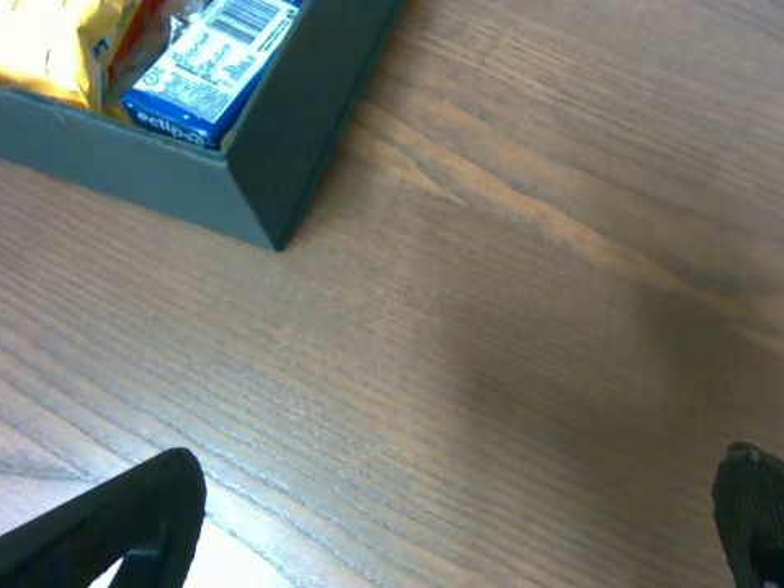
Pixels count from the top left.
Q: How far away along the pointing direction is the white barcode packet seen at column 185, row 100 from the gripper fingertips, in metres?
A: 0.132 metres
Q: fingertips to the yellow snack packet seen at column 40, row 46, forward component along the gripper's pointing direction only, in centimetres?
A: 13.4 centimetres
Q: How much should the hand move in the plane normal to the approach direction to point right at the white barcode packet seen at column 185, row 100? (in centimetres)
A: left: 10.0 centimetres and up: 5.5 centimetres
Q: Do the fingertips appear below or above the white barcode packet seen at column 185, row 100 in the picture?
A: below
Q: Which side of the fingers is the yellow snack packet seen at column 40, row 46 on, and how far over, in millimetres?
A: left: 149 millimetres
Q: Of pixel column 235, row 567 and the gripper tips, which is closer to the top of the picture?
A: the gripper tips
